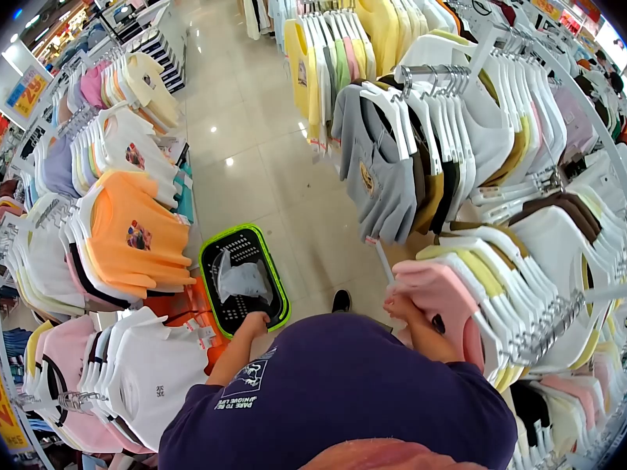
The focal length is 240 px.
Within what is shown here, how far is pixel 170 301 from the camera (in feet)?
3.478

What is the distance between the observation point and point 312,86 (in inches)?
27.95

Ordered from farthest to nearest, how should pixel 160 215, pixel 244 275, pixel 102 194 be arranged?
pixel 244 275 > pixel 160 215 > pixel 102 194

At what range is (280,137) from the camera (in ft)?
5.493

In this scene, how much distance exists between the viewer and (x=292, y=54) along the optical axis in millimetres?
812

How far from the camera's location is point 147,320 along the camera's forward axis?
0.568 metres

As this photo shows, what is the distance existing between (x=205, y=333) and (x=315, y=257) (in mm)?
793

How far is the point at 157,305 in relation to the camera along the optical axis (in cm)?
100.5

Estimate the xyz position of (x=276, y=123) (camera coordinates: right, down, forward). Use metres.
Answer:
(-0.281, -0.868, 1.705)

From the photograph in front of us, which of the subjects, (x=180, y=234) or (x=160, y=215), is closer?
(x=160, y=215)

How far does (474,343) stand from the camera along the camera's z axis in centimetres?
40.2

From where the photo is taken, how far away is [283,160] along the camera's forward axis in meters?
1.616

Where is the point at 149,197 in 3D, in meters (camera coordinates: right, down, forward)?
(-0.689, -0.161, 0.831)

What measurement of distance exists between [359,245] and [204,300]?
0.985 meters

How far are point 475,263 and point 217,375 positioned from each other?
60.2 centimetres

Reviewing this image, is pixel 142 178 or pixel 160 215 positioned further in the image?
pixel 160 215

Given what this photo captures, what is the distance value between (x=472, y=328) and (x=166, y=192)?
1.346 metres

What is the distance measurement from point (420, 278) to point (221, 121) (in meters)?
1.976

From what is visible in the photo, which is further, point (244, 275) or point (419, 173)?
point (244, 275)

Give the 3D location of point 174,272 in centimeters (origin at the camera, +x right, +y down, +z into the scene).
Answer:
(-62.0, 16.6, 93.3)

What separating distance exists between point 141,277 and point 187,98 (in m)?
2.172

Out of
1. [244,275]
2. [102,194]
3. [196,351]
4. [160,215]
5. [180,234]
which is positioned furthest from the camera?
[244,275]

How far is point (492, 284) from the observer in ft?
1.288
